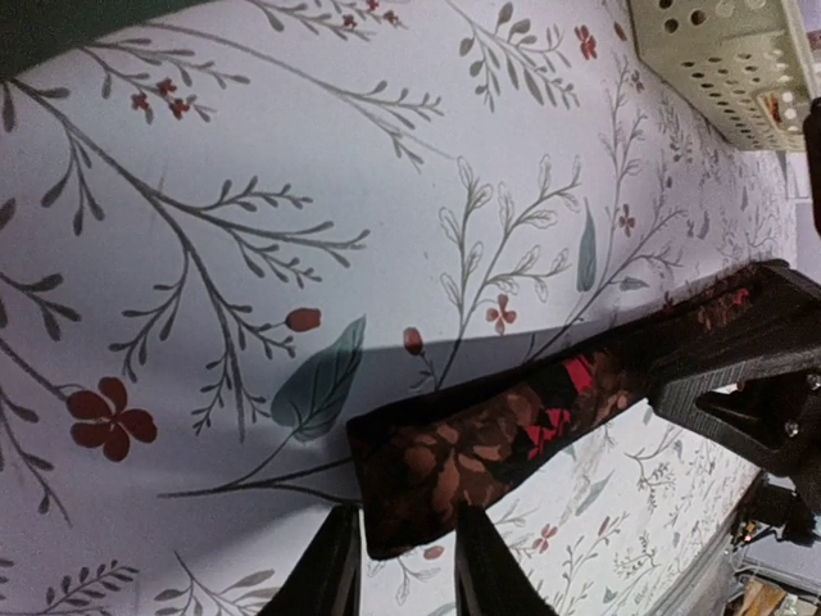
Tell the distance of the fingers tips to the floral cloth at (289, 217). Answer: approximately 0.075 m
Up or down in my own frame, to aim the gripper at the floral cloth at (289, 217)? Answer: up
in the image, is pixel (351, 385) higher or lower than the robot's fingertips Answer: higher
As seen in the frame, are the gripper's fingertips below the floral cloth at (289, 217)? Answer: yes
